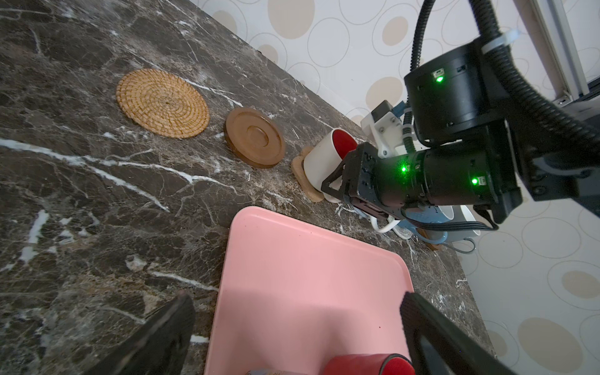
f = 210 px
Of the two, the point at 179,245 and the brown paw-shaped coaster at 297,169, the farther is the brown paw-shaped coaster at 297,169.
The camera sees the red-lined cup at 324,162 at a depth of 34.3 centimetres.
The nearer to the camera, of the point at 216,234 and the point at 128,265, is the point at 128,265.
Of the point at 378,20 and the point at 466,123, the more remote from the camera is the point at 378,20.
